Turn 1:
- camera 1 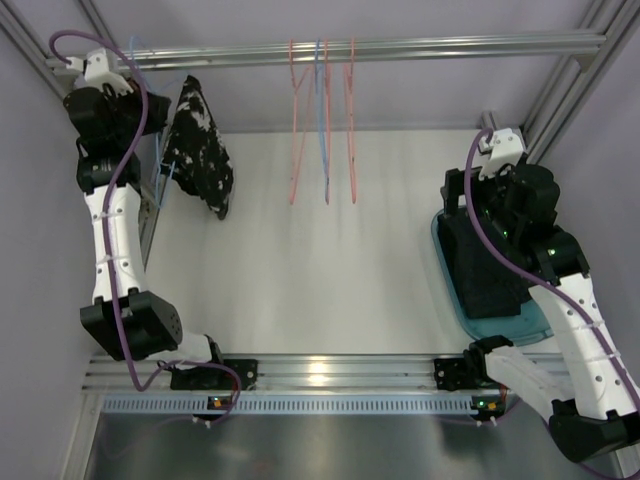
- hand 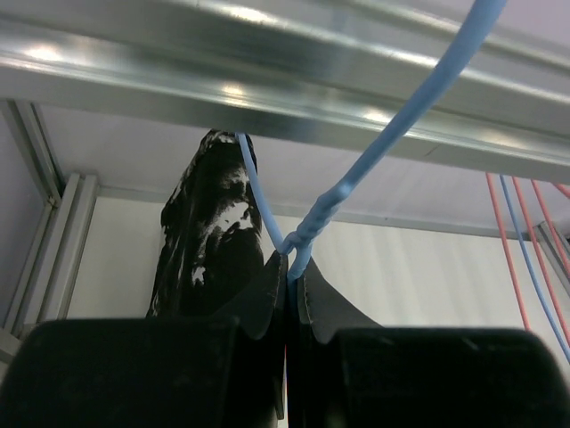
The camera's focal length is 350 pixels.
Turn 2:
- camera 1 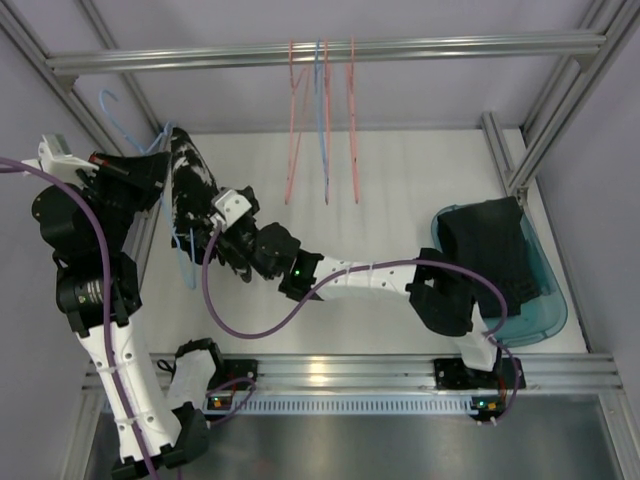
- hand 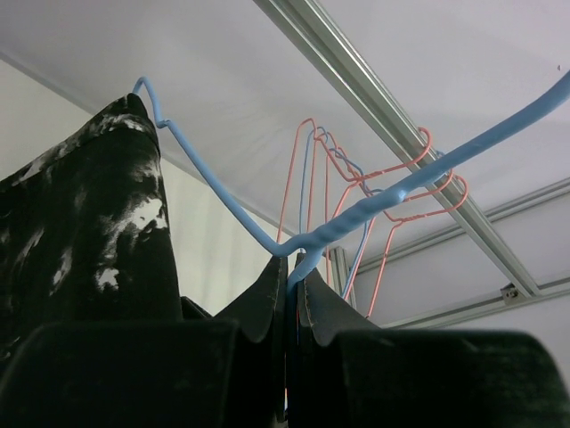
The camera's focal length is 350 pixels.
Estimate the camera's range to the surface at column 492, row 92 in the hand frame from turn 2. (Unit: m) 0.656 m.
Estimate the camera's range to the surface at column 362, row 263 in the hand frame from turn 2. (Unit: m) 1.220 m.
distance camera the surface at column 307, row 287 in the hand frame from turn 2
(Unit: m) 0.101 m.
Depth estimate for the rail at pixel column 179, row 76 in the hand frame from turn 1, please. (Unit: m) 0.075 m.
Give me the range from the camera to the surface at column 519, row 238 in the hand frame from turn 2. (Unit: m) 0.877 m.
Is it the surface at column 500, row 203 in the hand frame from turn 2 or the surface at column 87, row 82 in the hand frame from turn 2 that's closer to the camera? The surface at column 87, row 82 in the hand frame from turn 2.
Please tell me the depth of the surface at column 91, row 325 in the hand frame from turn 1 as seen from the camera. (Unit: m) 0.034 m.
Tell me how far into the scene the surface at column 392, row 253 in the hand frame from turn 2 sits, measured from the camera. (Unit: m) 1.155 m.
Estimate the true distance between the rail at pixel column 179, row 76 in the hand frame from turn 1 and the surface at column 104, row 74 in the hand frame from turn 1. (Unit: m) 0.015 m.
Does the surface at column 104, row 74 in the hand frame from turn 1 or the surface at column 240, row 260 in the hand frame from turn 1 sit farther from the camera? The surface at column 240, row 260 in the hand frame from turn 1.
